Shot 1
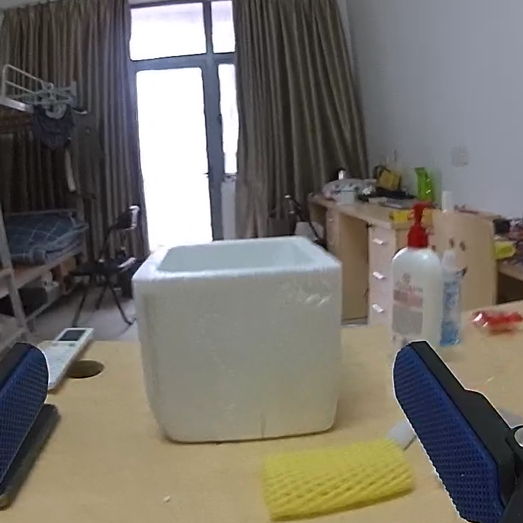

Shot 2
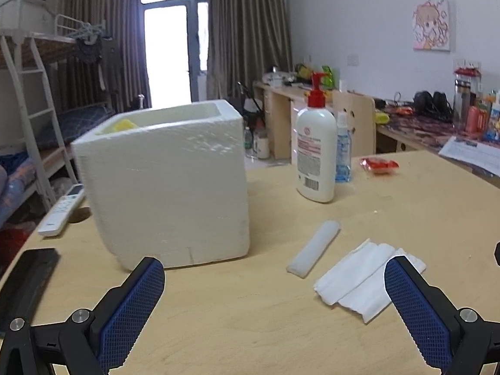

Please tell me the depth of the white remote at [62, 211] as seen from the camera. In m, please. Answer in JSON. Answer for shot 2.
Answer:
{"estimate_m": 0.350}
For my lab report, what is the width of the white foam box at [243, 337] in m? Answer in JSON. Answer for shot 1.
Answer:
{"estimate_m": 0.166}
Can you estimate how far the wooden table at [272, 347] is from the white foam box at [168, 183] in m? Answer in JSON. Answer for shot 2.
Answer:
{"estimate_m": 0.172}
